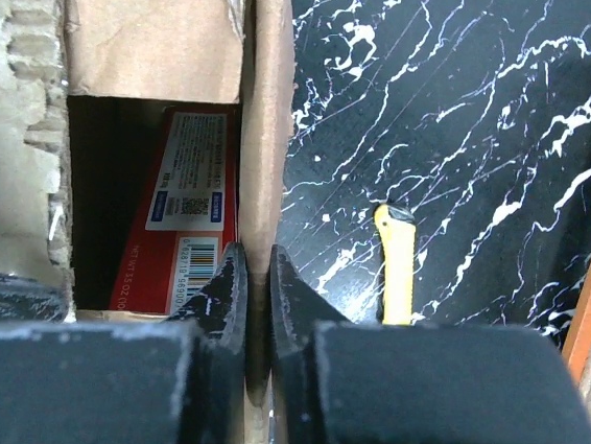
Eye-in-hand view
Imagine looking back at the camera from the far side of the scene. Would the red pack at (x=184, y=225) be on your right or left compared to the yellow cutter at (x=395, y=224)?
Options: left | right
right
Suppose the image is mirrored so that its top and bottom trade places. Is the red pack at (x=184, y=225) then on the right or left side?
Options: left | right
left
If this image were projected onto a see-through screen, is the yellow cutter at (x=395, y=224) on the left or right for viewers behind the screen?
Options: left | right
left
